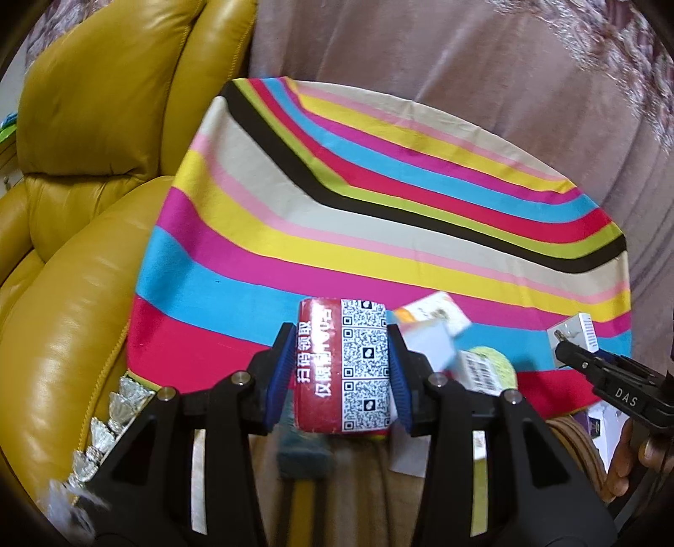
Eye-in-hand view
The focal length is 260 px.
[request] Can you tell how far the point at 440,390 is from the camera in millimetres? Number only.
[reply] 69
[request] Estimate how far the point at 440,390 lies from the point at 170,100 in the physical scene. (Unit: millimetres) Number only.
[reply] 469
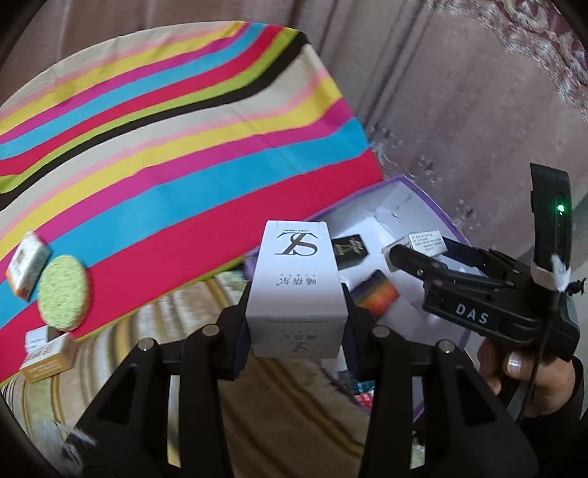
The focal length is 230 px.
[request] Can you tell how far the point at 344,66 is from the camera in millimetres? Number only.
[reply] 648
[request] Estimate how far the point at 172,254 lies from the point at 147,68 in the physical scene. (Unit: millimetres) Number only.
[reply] 505
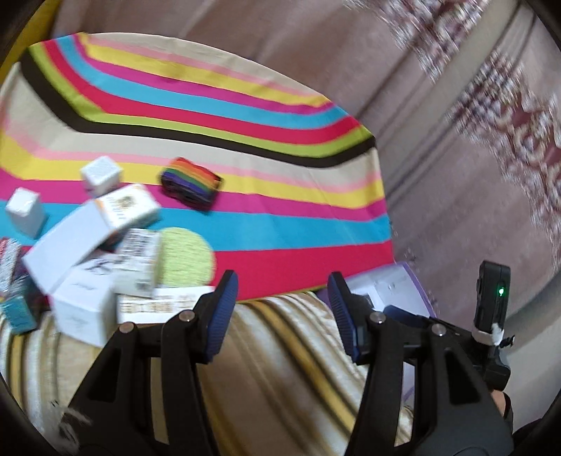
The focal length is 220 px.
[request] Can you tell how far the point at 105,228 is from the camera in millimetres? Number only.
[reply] 135
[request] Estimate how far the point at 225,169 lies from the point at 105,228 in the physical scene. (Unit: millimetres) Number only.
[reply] 251
